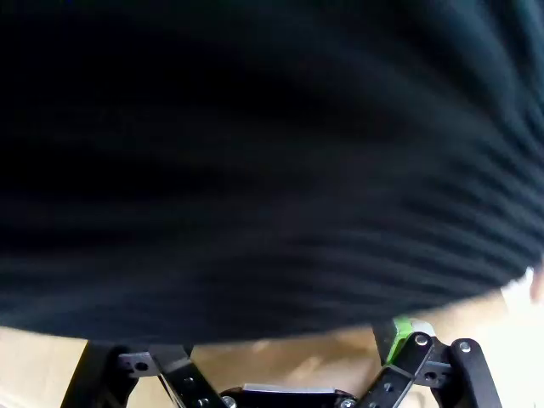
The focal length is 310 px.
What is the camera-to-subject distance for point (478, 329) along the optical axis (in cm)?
23.0

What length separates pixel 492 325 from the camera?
0.760 ft

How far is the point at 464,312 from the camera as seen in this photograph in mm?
245
